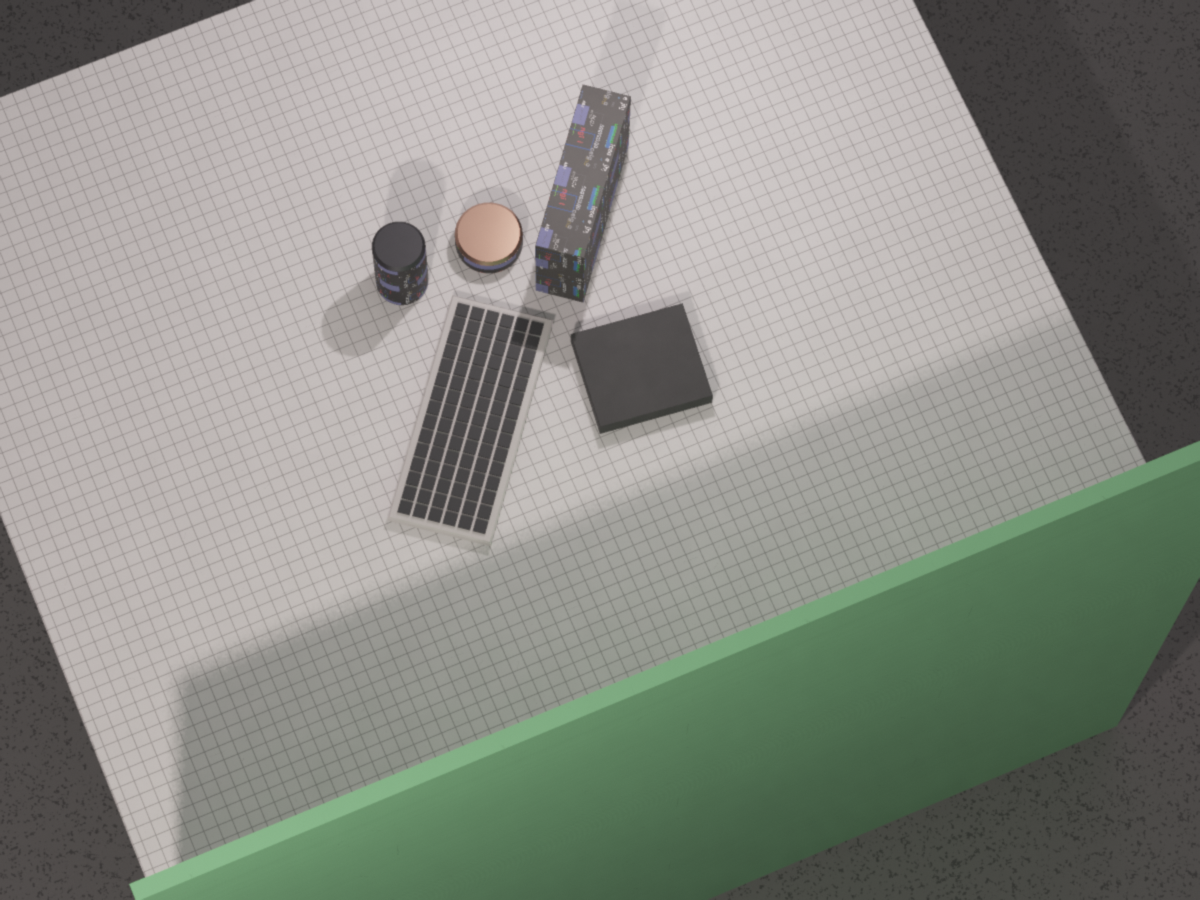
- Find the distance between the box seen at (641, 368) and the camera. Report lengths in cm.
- 464 centimetres
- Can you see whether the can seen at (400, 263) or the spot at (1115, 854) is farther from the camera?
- The spot at (1115, 854)
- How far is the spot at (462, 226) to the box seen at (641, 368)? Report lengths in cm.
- 29 centimetres
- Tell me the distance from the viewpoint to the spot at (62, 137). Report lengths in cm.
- 476 centimetres
